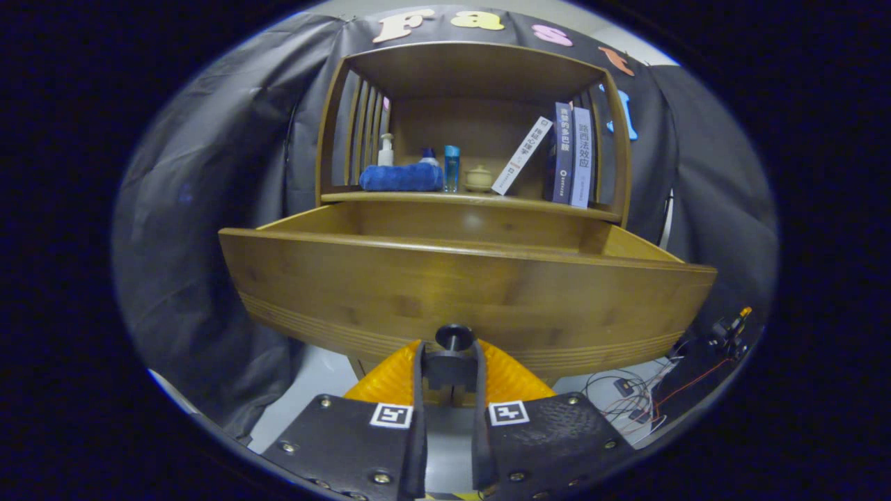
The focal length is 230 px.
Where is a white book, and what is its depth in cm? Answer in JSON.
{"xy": [537, 134], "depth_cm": 41.6}
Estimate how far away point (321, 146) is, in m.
0.308
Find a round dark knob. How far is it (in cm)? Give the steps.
Position in the image: (453, 332)
Endpoints: (435, 333), (472, 341)
Span in the image = sqrt((472 - 435)^2 + (341 - 333)^2) = 38 px
True span: about 2.6 cm
Depth = focal length * true span / span in the image = 230 * 2.6 / 38 = 15.7 cm
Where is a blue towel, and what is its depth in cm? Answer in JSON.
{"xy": [419, 176], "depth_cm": 43.2}
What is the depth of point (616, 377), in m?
0.639
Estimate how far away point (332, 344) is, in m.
0.178
